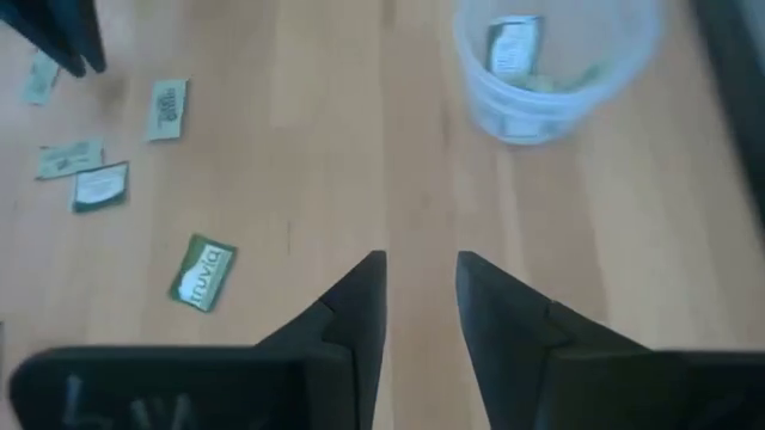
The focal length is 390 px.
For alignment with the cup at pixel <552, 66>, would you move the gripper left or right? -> Right
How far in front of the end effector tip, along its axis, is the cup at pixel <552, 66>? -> About 203 millimeters
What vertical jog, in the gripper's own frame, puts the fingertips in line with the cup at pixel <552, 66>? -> Up 58 millimeters
